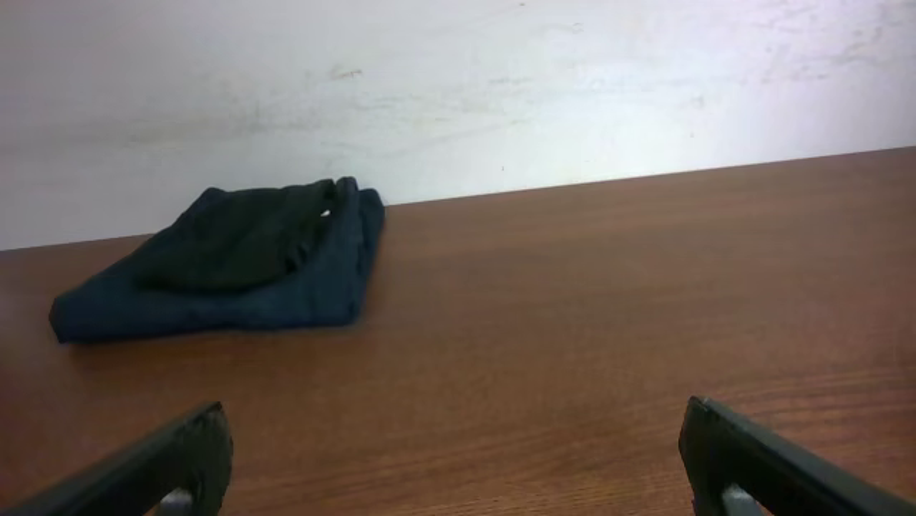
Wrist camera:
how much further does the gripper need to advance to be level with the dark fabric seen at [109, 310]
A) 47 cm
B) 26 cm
B
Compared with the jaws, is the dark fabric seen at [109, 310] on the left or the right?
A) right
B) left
B
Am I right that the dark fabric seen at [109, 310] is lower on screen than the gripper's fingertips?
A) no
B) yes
A
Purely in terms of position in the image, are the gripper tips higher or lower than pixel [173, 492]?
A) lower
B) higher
B
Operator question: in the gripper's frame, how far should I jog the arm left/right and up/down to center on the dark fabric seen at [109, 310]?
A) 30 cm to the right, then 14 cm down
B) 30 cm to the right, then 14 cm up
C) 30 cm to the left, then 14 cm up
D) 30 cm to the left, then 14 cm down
D
